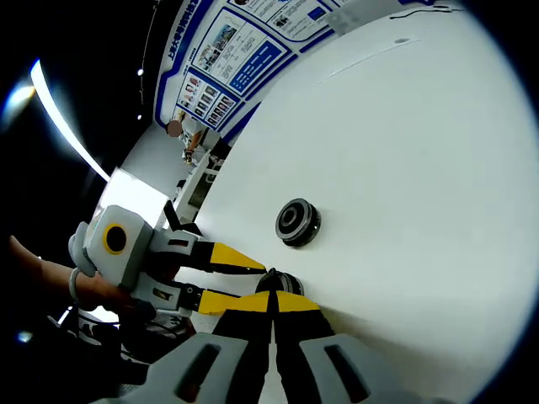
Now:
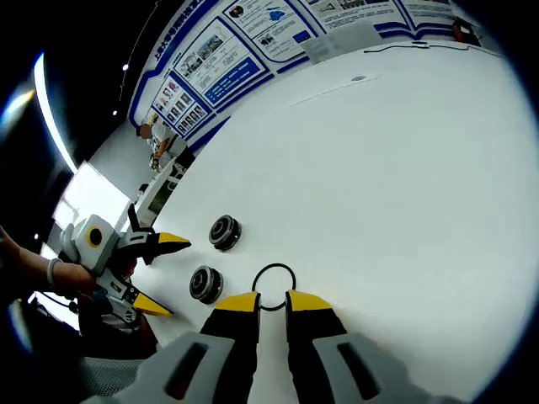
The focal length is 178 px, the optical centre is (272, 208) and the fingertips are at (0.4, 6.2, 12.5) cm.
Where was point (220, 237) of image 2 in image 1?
[295, 230]
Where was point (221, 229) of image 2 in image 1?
[294, 218]
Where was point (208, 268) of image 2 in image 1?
[278, 272]
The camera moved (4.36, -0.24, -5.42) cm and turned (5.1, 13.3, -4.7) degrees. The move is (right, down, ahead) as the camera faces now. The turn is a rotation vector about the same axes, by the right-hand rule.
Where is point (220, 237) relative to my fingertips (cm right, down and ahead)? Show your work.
In image 1: (295, 230)
Lens distortion: too large to triangulate
Estimated depth ≈ 20.1 cm
Right of the camera ≈ -6.2 cm
Down from the camera ≈ 3.5 cm
Offset = (right, down, depth) − fingertips = (-6.2, 3.5, 20.1) − (0.4, 6.2, 12.5) = (-6.6, -2.7, 7.6) cm
Would the fingertips close on that exact spot? no
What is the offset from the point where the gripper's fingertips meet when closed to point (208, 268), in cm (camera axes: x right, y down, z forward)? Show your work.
In image 1: (278, 272)
Lens distortion: too large to triangulate
Estimated depth ≈ 17.9 cm
Right of the camera ≈ -7.1 cm
Down from the camera ≈ 6.6 cm
Offset = (right, down, depth) − fingertips = (-7.1, 6.6, 17.9) − (0.4, 6.2, 12.5) = (-7.5, 0.4, 5.4) cm
Would the fingertips close on that exact spot? no
